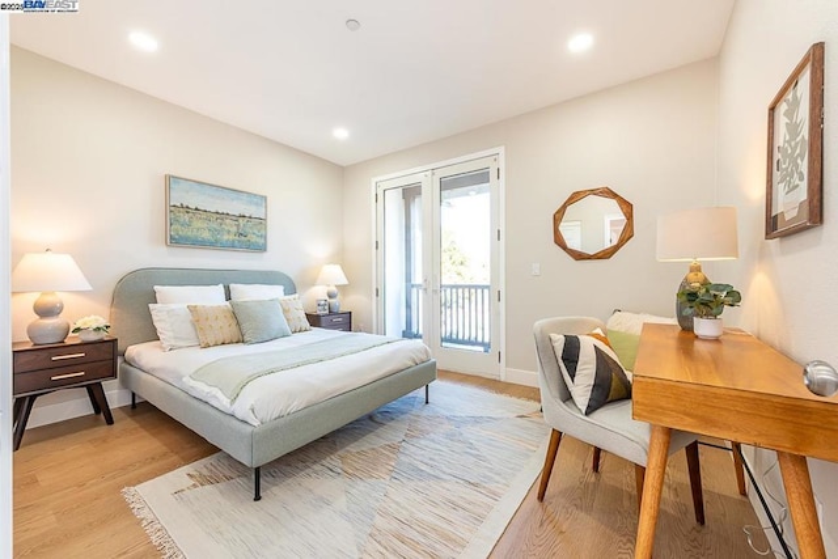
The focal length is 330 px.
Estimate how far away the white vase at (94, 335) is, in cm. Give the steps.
Edge pixels: (77, 335), (108, 333)
True span ≈ 22.1 cm
Apparent span = √((108 − 77)² + (335 − 333)²) = 31 px
Distance = focal length × true span / apparent span = 330 × 22.1 / 31 = 235.3 cm
